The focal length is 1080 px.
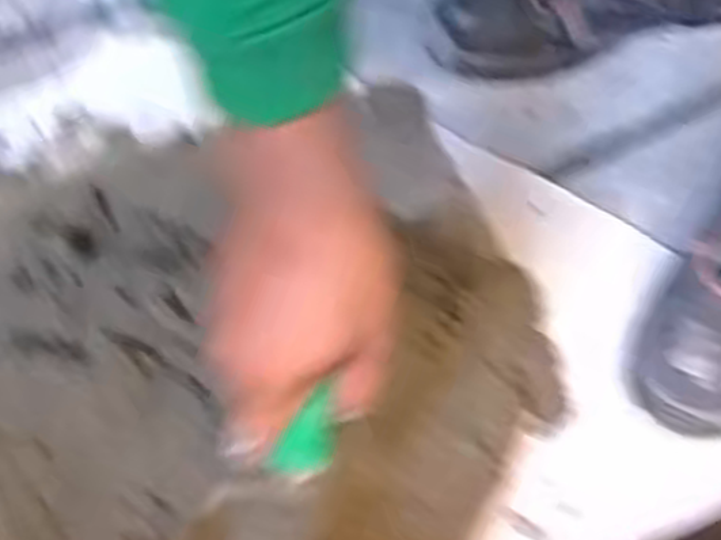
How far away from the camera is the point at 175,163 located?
774mm

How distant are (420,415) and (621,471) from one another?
0.139 m

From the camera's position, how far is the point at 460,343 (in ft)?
2.157

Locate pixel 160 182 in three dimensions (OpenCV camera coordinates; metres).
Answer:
(-0.140, -0.062, 0.764)

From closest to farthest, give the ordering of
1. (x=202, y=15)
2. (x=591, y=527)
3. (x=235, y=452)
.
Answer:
(x=202, y=15), (x=235, y=452), (x=591, y=527)

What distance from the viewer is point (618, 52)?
832 mm

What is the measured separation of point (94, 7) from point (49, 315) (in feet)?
4.673

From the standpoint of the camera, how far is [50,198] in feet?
2.483

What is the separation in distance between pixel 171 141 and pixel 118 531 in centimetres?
31.2

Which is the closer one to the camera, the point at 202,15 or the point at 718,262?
the point at 202,15

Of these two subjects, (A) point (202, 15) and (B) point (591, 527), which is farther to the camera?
(B) point (591, 527)

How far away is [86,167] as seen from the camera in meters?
0.778

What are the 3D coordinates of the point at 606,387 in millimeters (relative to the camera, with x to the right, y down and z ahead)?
(158, 75, 693)

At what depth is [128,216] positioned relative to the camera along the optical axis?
2.444 ft

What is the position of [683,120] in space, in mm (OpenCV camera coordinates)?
(240, -111, 797)

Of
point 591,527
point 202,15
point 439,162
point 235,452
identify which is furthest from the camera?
point 439,162

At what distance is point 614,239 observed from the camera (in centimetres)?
73.8

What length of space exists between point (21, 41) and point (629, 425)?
150.1 centimetres

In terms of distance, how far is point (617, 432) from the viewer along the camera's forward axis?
684mm

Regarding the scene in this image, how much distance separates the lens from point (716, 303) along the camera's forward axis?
2.245ft

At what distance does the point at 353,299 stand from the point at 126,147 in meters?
0.399

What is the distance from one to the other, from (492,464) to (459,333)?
8.1 centimetres
